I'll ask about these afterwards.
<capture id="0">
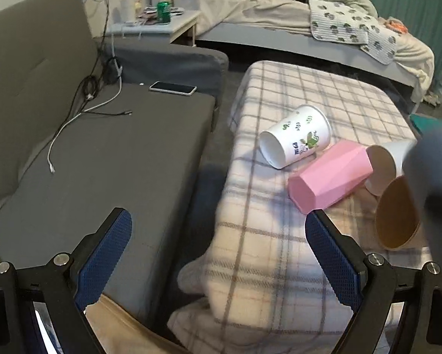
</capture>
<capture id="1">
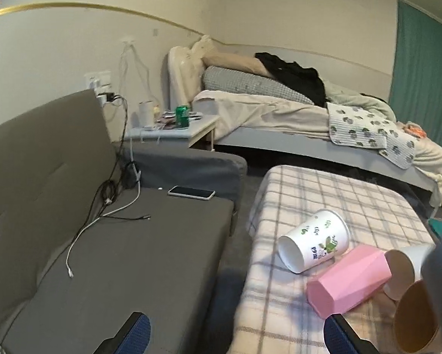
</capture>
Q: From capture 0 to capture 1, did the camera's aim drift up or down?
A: up
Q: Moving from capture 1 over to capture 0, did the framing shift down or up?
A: down
